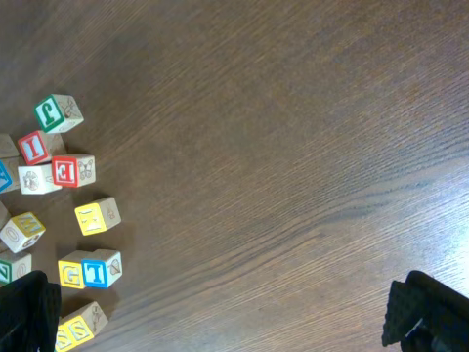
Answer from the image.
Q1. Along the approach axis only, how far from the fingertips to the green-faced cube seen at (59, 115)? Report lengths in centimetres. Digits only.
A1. 23.8

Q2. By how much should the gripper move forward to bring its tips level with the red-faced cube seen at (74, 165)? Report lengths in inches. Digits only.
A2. 8.8

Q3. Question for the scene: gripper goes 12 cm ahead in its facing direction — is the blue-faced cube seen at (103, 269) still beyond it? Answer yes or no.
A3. yes

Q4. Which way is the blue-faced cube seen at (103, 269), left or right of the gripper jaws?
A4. left

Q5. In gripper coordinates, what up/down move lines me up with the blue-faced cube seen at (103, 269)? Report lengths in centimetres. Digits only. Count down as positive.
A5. 15.7

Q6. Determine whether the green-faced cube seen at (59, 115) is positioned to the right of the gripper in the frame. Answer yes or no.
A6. no

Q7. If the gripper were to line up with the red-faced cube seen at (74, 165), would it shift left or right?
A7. left

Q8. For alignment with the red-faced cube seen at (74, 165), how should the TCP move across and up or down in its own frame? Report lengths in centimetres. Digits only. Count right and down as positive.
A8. [-13.6, 5.3]

